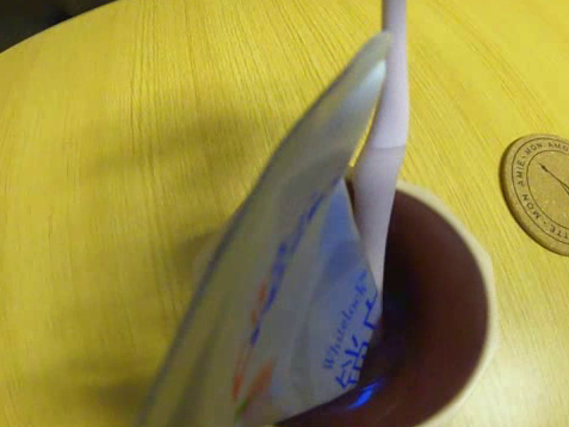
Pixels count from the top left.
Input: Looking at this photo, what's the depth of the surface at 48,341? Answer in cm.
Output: 18.5 cm
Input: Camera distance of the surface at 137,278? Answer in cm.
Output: 19.6 cm
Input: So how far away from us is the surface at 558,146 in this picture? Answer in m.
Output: 0.211 m
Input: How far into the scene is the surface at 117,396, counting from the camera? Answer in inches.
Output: 6.9 in
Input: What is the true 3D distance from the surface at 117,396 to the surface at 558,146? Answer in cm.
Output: 33.1 cm
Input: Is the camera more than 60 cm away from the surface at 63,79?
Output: nope
